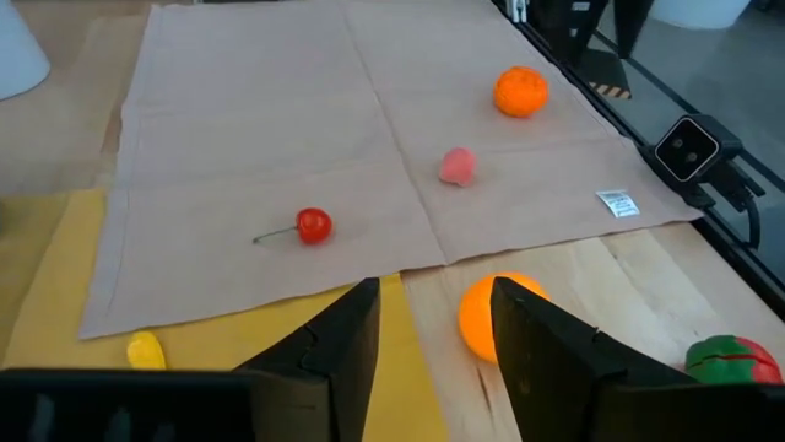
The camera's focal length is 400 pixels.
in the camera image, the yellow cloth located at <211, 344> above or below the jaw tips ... below
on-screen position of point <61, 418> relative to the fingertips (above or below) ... below
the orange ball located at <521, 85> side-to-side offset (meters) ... right by 0.110
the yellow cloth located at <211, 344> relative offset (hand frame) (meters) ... left by 0.118; down by 0.088; forward by 0.095
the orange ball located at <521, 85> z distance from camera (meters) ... 0.383
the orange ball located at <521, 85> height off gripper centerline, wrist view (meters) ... up by 0.052
